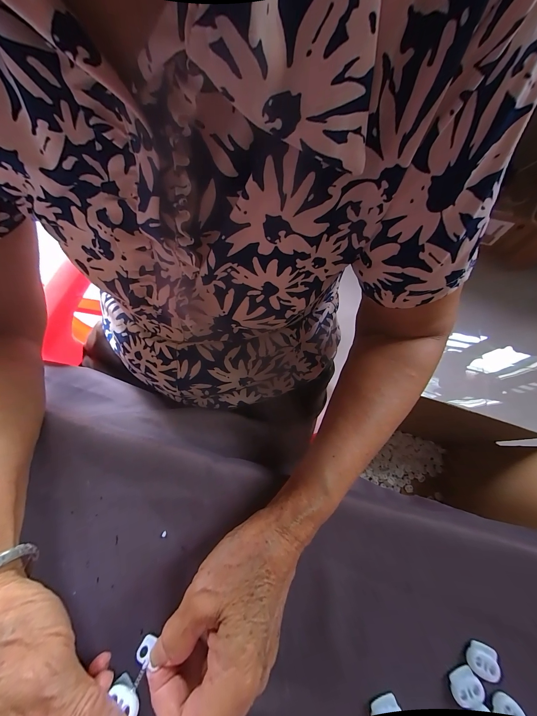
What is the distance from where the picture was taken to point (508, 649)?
19.1 cm

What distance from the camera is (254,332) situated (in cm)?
25.5

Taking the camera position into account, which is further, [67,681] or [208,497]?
[208,497]

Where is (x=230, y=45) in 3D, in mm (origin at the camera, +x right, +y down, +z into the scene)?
(-14, -112, 89)

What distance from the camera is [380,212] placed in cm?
15.4

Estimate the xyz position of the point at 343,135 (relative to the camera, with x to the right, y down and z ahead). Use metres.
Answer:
(0.035, -0.103, 0.115)

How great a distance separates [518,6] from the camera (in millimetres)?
92

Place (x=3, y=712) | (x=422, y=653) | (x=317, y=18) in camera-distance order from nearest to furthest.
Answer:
1. (x=317, y=18)
2. (x=3, y=712)
3. (x=422, y=653)

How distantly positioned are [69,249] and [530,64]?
0.968ft

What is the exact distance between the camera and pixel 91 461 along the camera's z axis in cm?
22.5

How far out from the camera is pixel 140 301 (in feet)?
0.670

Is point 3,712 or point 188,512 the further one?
point 188,512

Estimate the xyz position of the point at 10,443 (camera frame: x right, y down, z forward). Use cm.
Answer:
(-20.5, 6.8, 19.6)

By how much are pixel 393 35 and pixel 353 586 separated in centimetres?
33.5

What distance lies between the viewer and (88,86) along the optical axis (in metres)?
0.118

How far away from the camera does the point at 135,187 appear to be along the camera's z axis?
0.487 ft

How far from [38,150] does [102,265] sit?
0.074 metres

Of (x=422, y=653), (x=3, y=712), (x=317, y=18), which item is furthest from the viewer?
(x=422, y=653)

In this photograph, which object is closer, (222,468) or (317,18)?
(317,18)

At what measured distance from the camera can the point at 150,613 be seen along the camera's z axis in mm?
189

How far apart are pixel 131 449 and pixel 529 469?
2.539ft

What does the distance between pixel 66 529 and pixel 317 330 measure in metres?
0.318

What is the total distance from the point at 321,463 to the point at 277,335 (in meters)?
0.139
